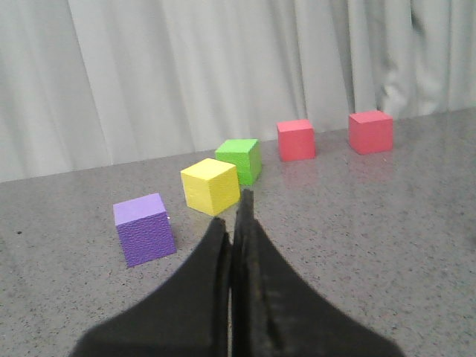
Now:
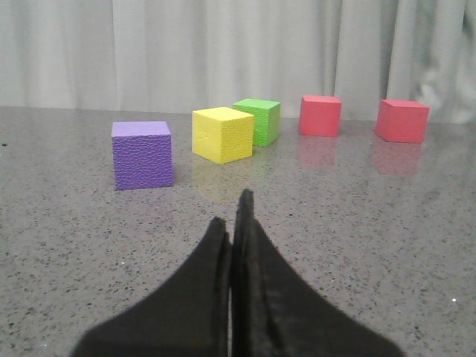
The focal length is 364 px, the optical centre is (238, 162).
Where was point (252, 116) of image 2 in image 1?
[234, 166]
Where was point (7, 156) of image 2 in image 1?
[25, 246]
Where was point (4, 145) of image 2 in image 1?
[18, 233]
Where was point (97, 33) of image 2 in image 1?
[78, 101]
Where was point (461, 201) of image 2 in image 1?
[425, 217]
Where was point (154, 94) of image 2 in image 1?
[142, 144]
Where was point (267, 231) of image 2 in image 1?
hidden
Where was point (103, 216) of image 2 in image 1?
[122, 301]
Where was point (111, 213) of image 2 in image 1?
[129, 296]
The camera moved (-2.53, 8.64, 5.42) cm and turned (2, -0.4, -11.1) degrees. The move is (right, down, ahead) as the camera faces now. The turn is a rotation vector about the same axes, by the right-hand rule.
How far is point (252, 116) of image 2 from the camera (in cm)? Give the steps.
Same point in image 1: (234, 166)
Lens distortion: small
Corrected for the turn = (234, 166) rotated by (-2, 0.4, 11.1) degrees = (235, 178)
Disparity in y = 178 - 116 = 62 px
Pixels from centre = 178 - 162 = 16 px
Depth = (focal length * move down - pixels from centre * move ahead) / disparity = (364 * 8.64 - 16 * 5.42) / 62 = (3144.96 - 86.72) / 62 = 3058.24 / 62 = 49.3 cm
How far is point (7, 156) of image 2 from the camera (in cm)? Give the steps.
Same point in image 1: (25, 246)
Lens distortion: small
Corrected for the turn = (25, 246) rotated by (-2, 0.4, 11.1) degrees = (14, 216)
Disparity in y = 216 - 156 = 60 px
Pixels from centre = 216 - 162 = 54 px
Depth = (focal length * move down - pixels from centre * move ahead) / disparity = (364 * 8.64 - 54 * 5.42) / 60 = (3144.96 - 292.68) / 60 = 2852.28 / 60 = 47.5 cm
